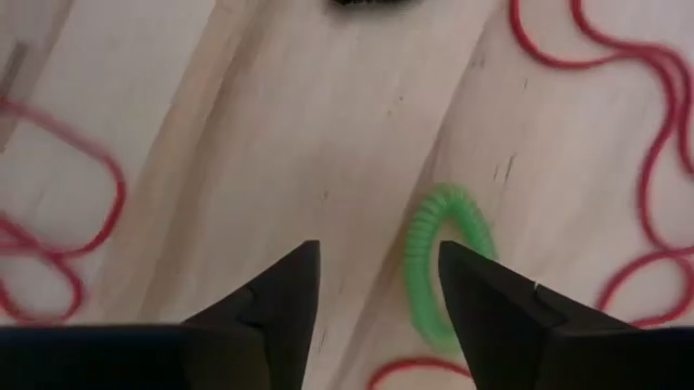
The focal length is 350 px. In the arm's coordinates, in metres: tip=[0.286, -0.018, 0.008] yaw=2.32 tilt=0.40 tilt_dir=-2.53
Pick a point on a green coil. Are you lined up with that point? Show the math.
Green coil: pixel (419, 260)
Spot straight below the gripper: (374, 253)
Offset right in the picture ≈ 0.016 m
Offset up in the picture ≈ -0.003 m
Picture right, in the arm's axes = (cos(yaw), sin(yaw)) = (cos(2.32), sin(2.32)) = (-0.681, 0.732)
Picture up, in the arm's axes = (-sin(yaw), cos(yaw)) = (-0.732, -0.681)
Move = offset right · picture right + offset up · picture up = 0.016 · (-0.681, 0.732) + (-0.003) · (-0.732, -0.681) = (-0.009, 0.014) m
Goal = tip + move = (0.286, -0.018) + (-0.009, 0.014) = (0.277, -0.004) m
Length of the move = √((-0.009)² + 0.014²) = 0.017 m
Lined up (within 0.02 m)? 0.017 < 0.02, so yes
